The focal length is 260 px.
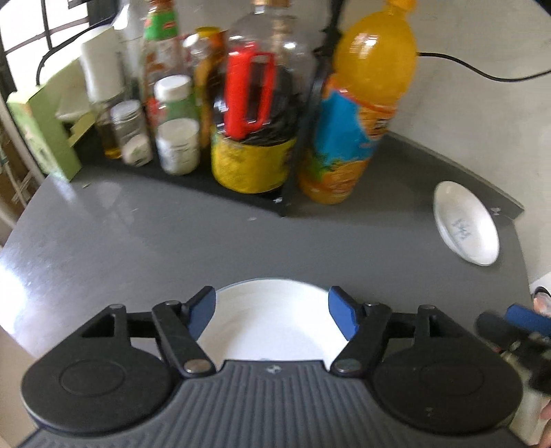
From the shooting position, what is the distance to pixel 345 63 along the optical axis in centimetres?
19.2

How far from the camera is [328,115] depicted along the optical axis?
24.5 centimetres

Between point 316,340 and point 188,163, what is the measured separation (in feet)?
0.876

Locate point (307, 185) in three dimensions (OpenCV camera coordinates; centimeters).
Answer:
(4.6, -6.1, 33.4)

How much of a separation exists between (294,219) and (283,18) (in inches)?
9.43

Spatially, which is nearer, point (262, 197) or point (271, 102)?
point (271, 102)

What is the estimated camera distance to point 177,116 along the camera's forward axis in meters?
0.274

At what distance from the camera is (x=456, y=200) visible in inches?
15.45

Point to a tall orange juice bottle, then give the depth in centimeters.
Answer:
(358, 114), 22.1 centimeters

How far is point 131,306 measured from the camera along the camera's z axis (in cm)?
24.5

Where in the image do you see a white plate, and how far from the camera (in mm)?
[272, 324], 250 mm

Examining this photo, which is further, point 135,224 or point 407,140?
point 407,140

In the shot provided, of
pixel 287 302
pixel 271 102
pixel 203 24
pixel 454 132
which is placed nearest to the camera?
pixel 271 102

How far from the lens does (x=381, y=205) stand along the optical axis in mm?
370

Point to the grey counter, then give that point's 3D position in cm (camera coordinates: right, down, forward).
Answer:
(138,241), at (-16.6, 1.3, 28.5)

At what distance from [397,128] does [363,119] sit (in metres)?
0.232

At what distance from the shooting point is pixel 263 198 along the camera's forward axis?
31.0 cm

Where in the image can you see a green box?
(41,134)

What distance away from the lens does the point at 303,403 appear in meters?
0.047

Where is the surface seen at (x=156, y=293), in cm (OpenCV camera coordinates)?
(-12.9, 6.9, 25.8)

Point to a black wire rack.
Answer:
(293, 164)

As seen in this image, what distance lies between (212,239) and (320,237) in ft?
0.448
